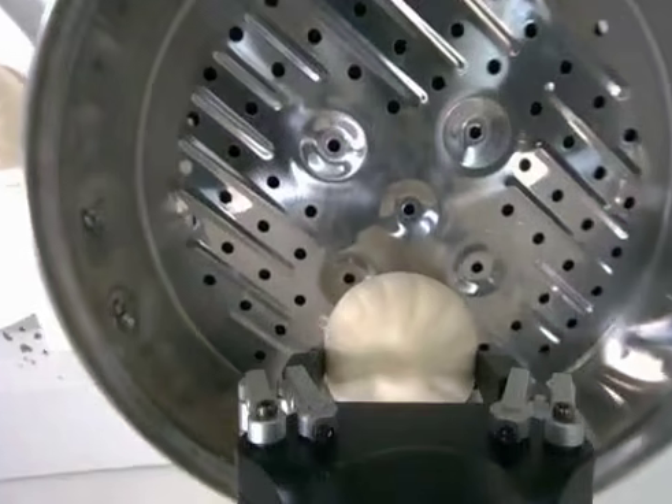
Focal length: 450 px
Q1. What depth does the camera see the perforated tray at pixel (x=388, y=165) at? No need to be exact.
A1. approx. 23 centimeters

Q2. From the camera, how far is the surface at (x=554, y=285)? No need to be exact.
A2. approx. 24 centimeters

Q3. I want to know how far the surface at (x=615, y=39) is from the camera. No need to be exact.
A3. approx. 20 centimeters

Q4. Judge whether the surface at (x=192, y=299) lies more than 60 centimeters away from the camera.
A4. no

